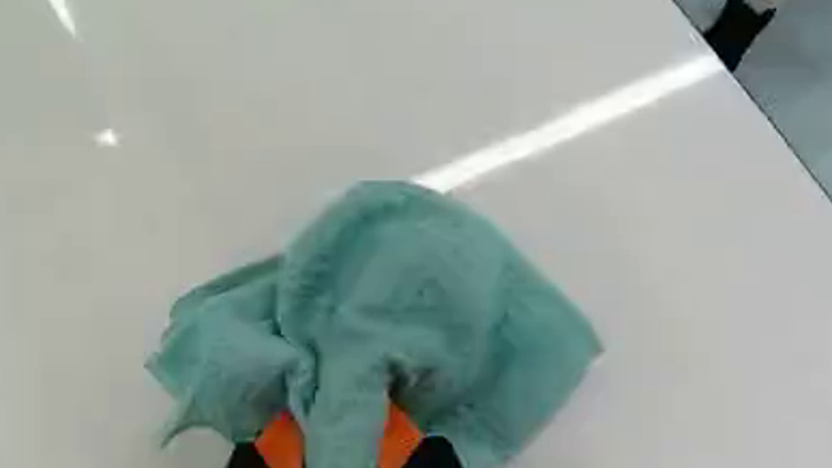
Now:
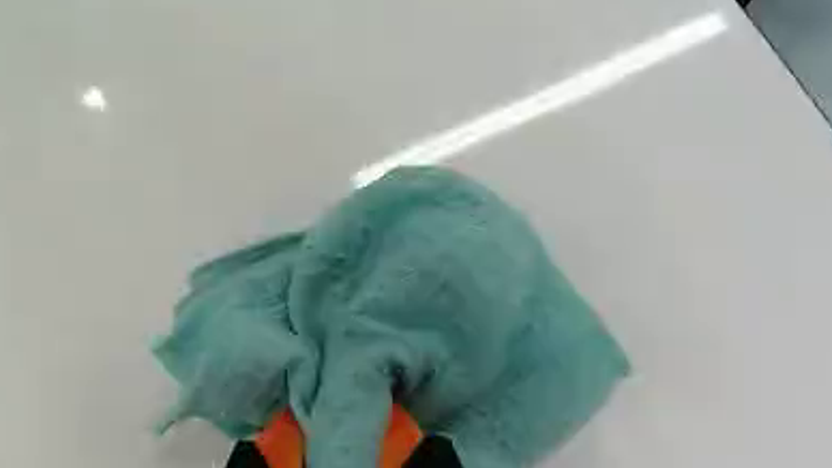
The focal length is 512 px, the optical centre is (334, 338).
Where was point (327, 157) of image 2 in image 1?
hidden
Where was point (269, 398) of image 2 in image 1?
moved
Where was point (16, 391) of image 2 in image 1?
[19, 420]
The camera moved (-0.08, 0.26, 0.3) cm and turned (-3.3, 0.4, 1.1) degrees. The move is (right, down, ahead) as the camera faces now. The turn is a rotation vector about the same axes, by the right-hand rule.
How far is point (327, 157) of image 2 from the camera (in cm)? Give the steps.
In image 1: hidden, so can't triangulate
Depth by eye ≈ 23.1 cm
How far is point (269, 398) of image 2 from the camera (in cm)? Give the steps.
In image 1: it moved, so can't triangulate
Depth by eye ≈ 15.1 cm
